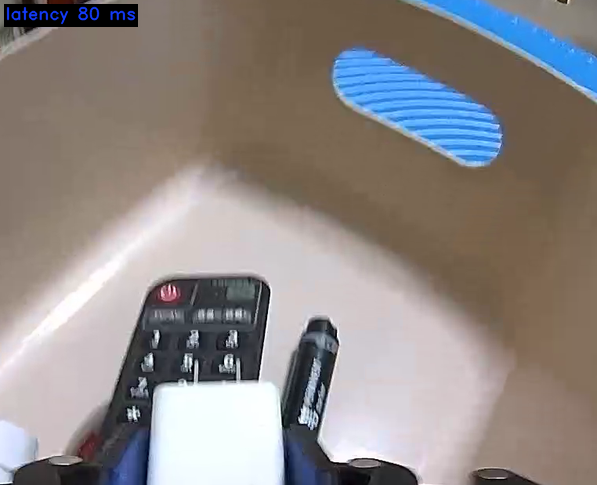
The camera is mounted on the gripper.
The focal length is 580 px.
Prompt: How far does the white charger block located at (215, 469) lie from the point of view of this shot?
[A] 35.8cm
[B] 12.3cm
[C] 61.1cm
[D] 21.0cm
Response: B

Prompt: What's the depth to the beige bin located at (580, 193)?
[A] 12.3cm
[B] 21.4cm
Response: B

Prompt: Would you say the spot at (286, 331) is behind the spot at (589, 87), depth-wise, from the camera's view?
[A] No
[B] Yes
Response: A

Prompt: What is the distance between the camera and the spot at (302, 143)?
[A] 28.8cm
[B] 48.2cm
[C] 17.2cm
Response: A

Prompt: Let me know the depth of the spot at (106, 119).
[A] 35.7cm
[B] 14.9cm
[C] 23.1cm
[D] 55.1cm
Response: C

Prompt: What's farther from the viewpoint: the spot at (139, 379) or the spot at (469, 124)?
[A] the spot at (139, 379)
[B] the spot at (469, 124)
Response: B

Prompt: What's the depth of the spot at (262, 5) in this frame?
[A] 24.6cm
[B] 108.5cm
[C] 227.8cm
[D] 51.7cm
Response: A

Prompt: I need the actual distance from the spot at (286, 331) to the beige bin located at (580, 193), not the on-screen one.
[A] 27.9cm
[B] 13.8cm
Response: B

